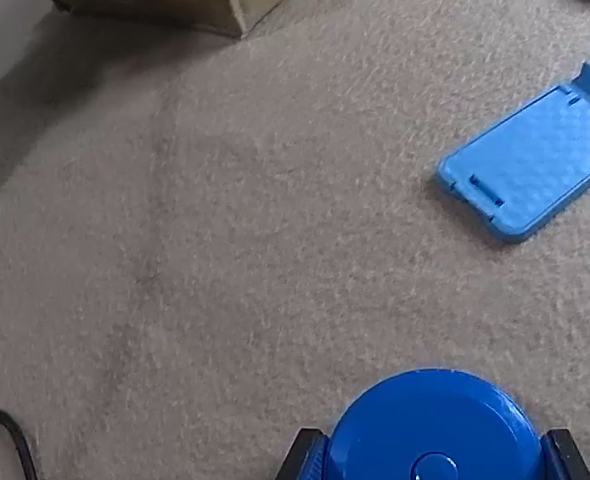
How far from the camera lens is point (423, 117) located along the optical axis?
0.176 meters

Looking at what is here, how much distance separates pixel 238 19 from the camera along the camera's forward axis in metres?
0.214

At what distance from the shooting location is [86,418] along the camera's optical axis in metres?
0.149

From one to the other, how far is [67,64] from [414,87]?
0.190 meters

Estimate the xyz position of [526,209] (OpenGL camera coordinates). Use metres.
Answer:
(0.067, 0.010, -0.143)

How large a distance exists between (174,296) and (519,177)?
11.3 centimetres

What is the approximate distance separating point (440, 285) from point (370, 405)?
0.047 metres

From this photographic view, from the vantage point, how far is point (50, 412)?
0.154 meters

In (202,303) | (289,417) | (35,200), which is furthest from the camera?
(35,200)

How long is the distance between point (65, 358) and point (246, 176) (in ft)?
0.285

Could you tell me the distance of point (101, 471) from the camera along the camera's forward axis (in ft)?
0.457

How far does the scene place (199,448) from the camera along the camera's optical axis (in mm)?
135

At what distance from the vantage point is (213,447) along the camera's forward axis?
0.135 meters

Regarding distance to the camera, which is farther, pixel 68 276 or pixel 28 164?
pixel 28 164

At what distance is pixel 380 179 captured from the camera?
0.166m

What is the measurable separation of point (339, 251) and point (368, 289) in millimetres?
15

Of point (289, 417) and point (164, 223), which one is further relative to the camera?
point (164, 223)

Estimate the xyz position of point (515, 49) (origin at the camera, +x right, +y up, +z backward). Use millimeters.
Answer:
(83, 78, -186)

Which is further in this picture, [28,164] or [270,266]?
[28,164]

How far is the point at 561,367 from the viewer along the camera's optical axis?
121 millimetres

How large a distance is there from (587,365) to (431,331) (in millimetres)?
44

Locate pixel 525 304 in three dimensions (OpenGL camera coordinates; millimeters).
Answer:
(63, -17, -132)

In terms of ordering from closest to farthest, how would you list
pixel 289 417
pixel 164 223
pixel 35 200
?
1. pixel 289 417
2. pixel 164 223
3. pixel 35 200
